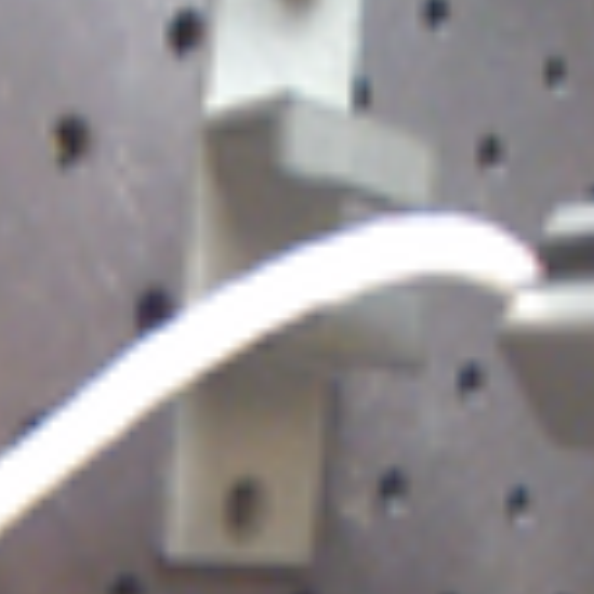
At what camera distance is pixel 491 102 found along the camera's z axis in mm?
207

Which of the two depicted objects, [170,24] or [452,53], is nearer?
[170,24]

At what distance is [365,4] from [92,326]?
0.229 ft

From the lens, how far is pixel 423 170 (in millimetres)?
159

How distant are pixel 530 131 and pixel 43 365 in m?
0.112

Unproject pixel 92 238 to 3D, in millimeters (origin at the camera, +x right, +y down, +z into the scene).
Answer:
(-32, -7, 158)

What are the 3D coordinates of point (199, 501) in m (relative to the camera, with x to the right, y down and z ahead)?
(-0.016, 0.025, 0.165)

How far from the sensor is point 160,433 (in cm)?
16.5

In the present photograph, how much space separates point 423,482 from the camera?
0.197 meters

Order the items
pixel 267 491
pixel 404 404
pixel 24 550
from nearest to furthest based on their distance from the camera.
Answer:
pixel 24 550 < pixel 267 491 < pixel 404 404

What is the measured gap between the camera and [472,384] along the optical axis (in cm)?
20.8

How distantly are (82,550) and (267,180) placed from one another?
0.052m

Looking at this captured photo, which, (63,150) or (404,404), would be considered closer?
(63,150)

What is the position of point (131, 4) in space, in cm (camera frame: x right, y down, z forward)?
(-2.7, -3.5, 16.2)

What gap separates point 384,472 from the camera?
0.649 feet

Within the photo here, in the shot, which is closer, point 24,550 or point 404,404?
point 24,550

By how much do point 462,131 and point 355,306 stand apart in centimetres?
6.2

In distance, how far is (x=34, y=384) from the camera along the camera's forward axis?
0.153m

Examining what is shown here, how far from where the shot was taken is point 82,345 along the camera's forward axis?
0.158 m

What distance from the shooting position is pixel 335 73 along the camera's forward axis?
7.12 inches

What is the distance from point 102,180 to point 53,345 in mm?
21

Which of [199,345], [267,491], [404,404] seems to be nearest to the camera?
[199,345]
